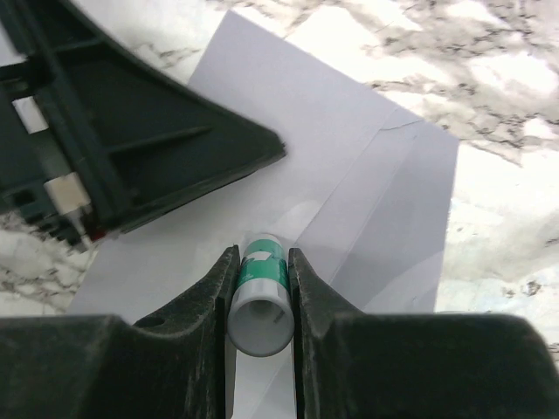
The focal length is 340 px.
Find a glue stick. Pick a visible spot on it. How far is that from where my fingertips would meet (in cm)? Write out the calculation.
Where the fingertips would meet: pixel (268, 256), depth ≈ 14.9 cm
Glue stick: pixel (260, 325), depth ≈ 10.3 cm
Ahead = object depth - fingertip depth = 10.3 - 14.9 = -4.6 cm
Right of the fingertips ≈ -0.1 cm
Down from the fingertips ≈ 1.5 cm
Straight-line distance = √(ahead² + right² + down²) = √((-4.6)² + (-0.1)² + 1.5²) = 4.8 cm
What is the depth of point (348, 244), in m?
0.172
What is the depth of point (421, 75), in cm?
16.5
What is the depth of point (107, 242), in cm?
17.7
